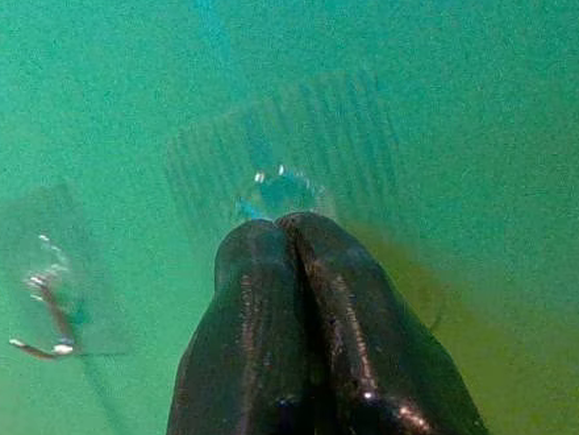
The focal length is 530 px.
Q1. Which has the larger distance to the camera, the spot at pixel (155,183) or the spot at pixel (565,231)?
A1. The spot at pixel (155,183).

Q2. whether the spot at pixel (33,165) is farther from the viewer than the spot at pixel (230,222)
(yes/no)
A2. Yes.

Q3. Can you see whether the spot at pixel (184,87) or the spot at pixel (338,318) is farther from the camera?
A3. The spot at pixel (184,87).

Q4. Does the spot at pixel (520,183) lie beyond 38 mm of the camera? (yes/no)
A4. Yes.

